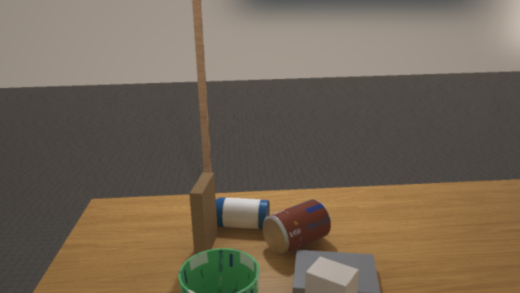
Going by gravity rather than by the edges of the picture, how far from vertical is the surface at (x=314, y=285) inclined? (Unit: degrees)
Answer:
0°
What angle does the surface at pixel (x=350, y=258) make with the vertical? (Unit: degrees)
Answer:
90°
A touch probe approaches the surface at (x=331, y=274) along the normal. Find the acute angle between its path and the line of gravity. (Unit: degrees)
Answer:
0°
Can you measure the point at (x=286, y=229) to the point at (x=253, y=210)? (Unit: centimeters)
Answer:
11 cm
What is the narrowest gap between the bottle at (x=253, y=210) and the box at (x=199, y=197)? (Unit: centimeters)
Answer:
1 cm
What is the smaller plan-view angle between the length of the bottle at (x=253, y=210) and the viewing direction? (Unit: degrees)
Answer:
81°
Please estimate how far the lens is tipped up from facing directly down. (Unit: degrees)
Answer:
70°
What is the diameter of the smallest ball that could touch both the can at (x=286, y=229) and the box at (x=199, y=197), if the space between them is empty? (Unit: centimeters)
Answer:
9 cm
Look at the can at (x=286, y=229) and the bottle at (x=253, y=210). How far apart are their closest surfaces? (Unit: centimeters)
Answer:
2 cm
